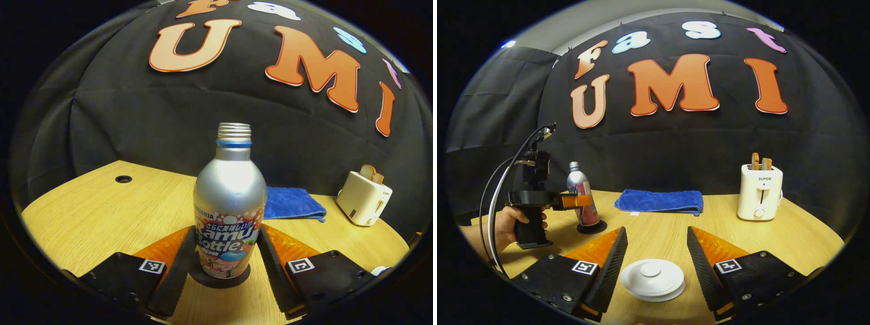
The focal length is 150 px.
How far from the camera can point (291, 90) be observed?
0.31m

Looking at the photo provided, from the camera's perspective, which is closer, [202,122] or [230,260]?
[230,260]

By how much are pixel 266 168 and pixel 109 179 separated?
0.45m

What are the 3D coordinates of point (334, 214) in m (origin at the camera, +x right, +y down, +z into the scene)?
(0.358, 0.180, 0.301)

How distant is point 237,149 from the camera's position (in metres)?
0.09

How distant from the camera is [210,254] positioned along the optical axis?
0.335ft

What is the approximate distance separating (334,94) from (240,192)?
478 millimetres

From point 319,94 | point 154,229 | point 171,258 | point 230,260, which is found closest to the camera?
point 171,258

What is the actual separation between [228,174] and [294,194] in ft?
1.15

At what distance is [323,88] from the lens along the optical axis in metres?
0.29

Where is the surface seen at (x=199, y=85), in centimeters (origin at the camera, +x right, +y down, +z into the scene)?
(-4.7, -22.8, 32.5)

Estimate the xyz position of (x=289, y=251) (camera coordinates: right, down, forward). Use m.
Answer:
(0.052, 0.073, 0.075)

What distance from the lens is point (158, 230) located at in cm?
19.1

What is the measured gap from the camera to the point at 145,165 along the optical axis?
0.43m

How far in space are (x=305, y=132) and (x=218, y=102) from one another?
0.26 metres

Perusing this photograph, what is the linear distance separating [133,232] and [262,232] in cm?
18.9

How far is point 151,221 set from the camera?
209 mm

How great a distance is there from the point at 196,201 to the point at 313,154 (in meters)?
0.43

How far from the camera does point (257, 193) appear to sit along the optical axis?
9.0 centimetres

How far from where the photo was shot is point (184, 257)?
0.275 feet

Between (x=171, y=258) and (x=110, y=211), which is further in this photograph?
(x=110, y=211)

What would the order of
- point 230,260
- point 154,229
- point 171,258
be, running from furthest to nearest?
point 154,229 > point 230,260 > point 171,258
